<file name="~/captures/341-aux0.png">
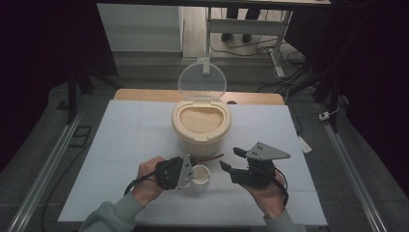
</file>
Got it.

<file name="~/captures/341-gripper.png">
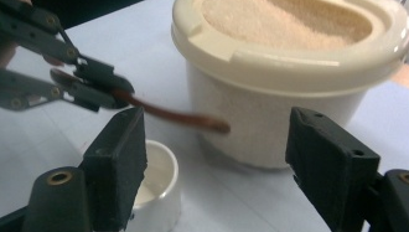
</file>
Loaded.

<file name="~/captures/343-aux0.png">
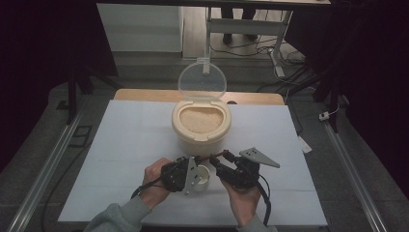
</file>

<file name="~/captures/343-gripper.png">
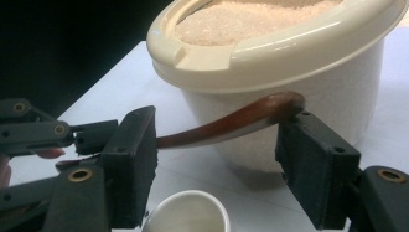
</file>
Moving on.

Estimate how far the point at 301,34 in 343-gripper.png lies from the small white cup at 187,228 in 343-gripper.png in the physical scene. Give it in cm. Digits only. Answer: 16.5
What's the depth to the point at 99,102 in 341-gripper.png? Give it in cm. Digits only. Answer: 17.4
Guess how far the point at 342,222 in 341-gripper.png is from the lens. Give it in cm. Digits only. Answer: 7.6
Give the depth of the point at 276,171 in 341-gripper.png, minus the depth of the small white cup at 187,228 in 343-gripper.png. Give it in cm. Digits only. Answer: 7.6
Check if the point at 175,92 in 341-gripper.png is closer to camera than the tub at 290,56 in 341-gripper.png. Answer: No.
